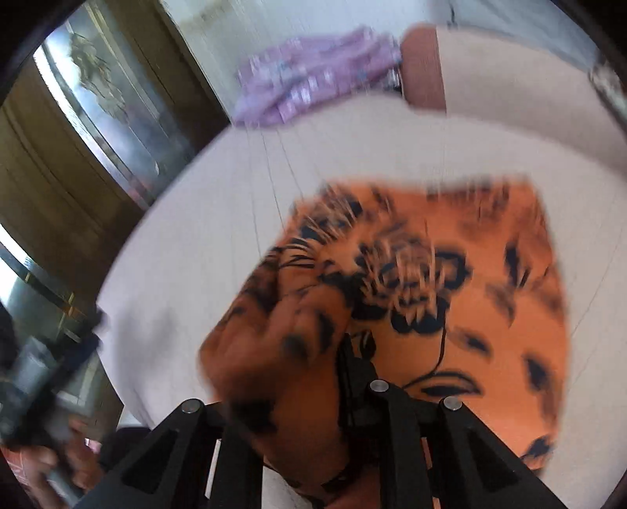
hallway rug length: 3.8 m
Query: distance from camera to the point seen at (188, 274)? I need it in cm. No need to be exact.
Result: roughly 30 cm
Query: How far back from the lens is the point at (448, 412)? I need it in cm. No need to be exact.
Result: roughly 6 cm
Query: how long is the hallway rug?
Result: The hallway rug is 3.8 m long.
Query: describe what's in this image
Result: A black gripper is at an orange cloth with black floral patterns on a pale round table, with a bunched purple cloth further back and a dark brown panel with decorative glass at the left.
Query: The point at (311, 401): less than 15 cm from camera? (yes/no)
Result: yes
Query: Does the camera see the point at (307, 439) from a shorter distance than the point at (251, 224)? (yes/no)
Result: yes
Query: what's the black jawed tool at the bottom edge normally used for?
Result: It's a gripper, used for grasping and moving objects.
